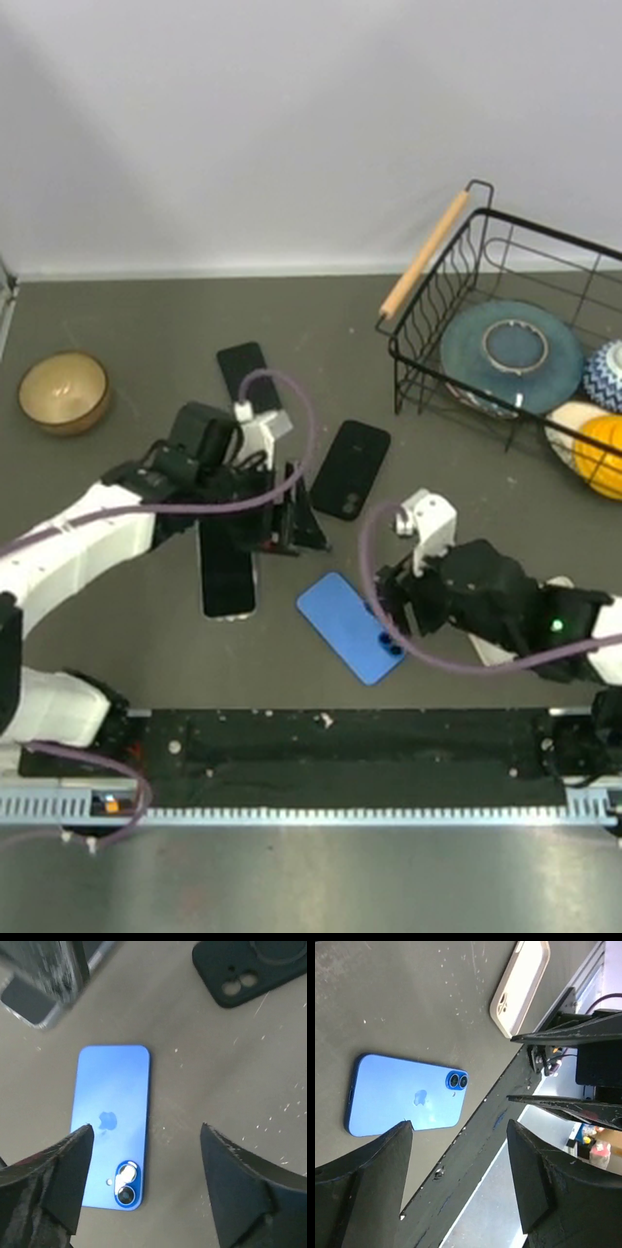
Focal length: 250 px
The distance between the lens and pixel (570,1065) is 641 millimetres.
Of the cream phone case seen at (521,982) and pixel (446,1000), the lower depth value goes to pixel (446,1000).
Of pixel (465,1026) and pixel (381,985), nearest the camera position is pixel (381,985).
